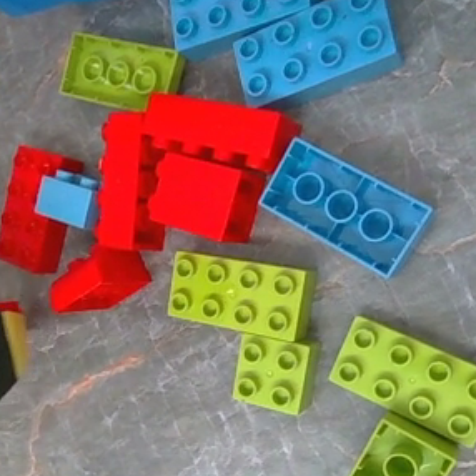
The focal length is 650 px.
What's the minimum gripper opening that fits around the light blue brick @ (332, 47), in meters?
0.035 m.

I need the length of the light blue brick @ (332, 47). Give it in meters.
0.063 m.

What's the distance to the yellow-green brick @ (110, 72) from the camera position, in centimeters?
32.7 cm.

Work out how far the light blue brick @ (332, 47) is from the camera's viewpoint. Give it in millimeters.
264 mm.

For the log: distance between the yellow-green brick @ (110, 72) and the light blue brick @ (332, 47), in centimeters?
11.3 cm.

